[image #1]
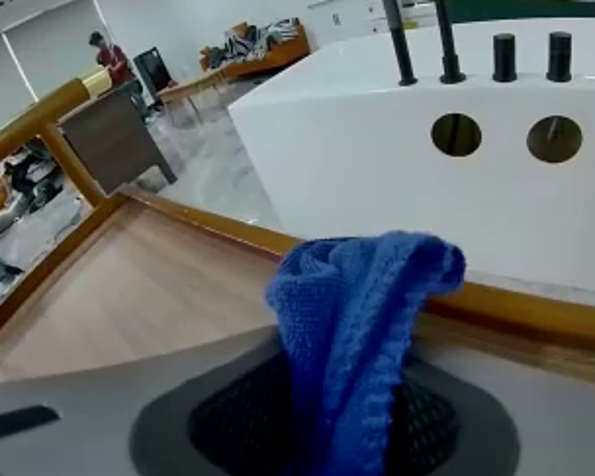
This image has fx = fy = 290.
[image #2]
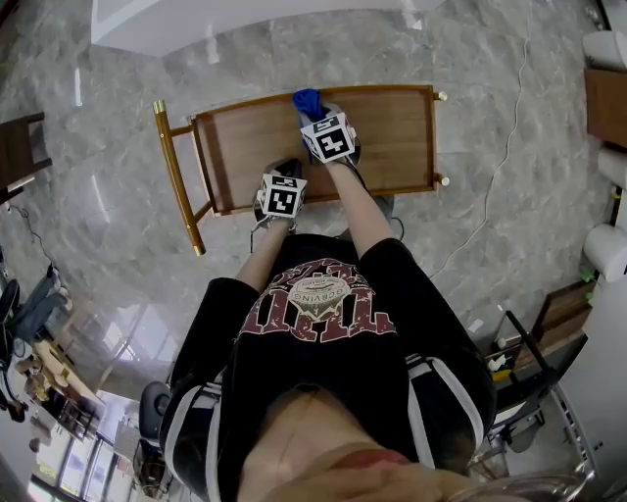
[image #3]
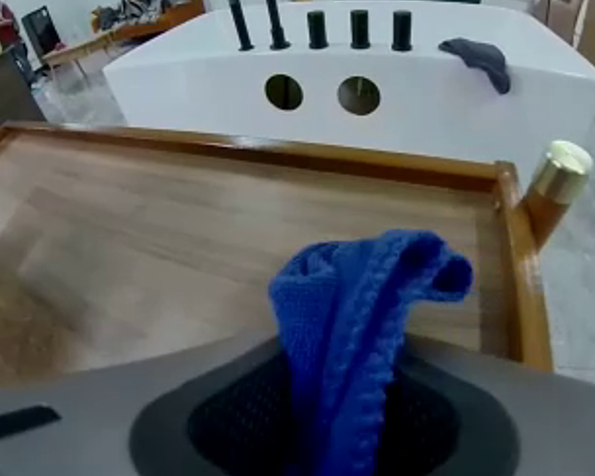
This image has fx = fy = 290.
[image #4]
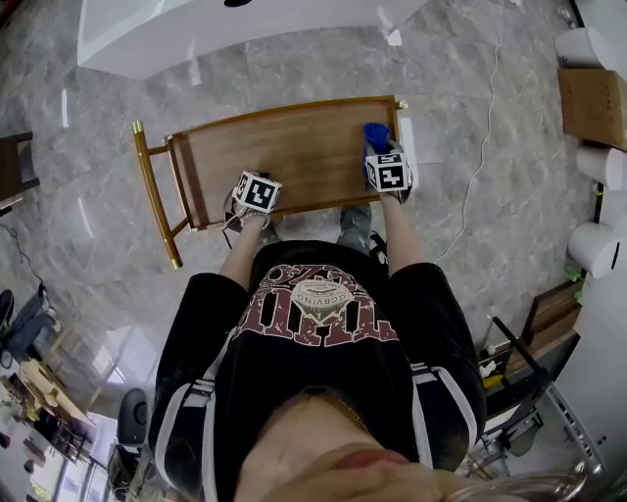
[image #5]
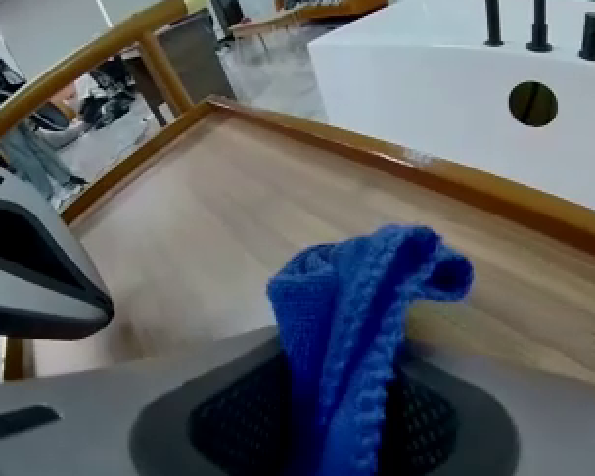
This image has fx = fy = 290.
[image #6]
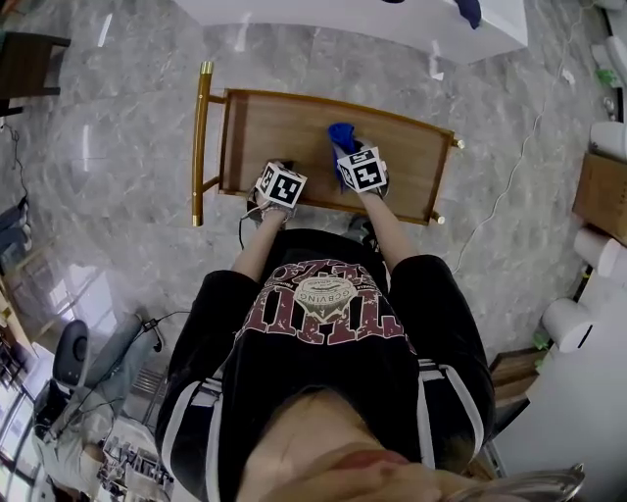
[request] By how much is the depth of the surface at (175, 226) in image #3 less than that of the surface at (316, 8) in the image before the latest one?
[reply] 304 cm
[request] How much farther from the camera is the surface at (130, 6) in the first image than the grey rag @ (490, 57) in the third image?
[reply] 354 cm
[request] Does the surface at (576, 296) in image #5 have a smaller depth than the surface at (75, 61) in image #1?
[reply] yes
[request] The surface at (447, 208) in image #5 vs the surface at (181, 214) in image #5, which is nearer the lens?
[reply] the surface at (447, 208) in image #5
